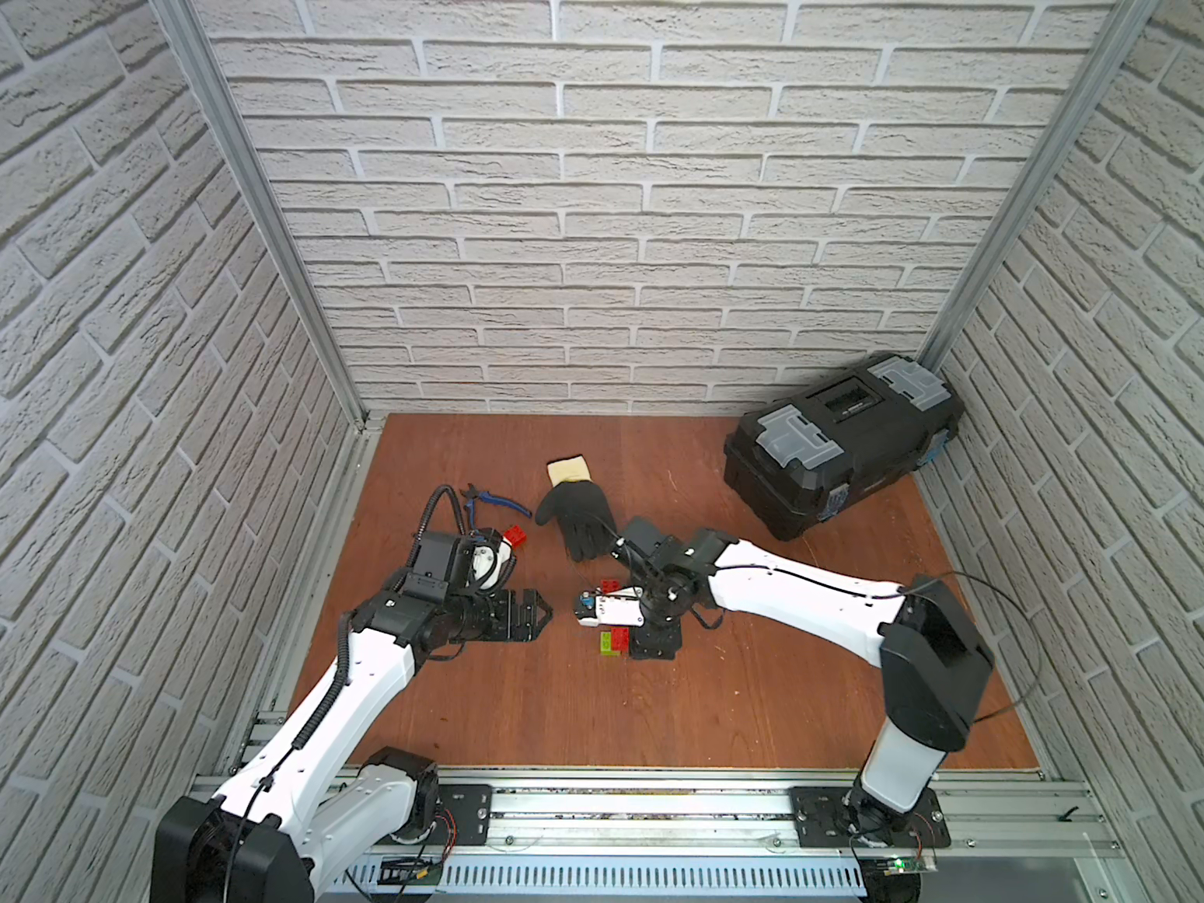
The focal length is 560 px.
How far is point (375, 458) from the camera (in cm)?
116.9
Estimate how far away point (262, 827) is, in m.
0.400
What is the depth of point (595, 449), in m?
1.194
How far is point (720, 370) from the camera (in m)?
1.186
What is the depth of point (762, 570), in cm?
56.7
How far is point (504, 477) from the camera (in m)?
1.125
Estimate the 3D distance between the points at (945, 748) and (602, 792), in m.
0.474
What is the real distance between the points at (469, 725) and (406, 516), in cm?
41.6
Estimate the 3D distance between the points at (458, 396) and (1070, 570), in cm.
111.8
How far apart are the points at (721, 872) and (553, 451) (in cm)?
76.7
